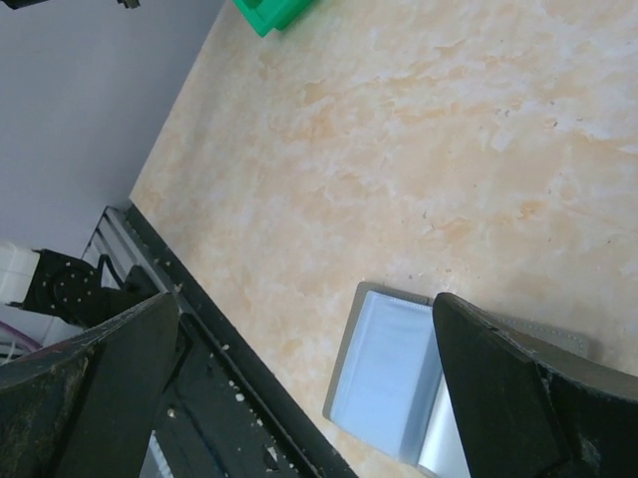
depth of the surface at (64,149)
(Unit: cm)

66.9

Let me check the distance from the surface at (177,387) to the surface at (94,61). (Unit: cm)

50.7

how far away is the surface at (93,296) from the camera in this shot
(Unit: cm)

44.7

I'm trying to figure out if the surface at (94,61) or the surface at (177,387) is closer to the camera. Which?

surface at (177,387)

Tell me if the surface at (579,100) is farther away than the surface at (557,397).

yes

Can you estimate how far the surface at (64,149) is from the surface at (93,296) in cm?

34.0

